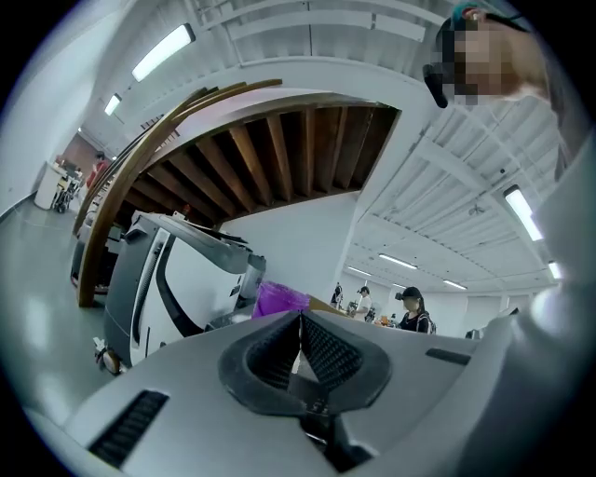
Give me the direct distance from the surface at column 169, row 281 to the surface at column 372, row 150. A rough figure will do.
6 ft.
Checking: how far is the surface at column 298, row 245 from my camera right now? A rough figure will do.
6 ft.
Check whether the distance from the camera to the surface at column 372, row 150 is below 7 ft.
Yep.
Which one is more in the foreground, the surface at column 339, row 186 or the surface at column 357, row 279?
The surface at column 339, row 186.
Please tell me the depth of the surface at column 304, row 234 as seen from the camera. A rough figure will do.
6 ft.
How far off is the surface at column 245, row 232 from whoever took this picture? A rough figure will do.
6 ft.
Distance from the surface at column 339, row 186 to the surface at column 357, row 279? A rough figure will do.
12 ft.
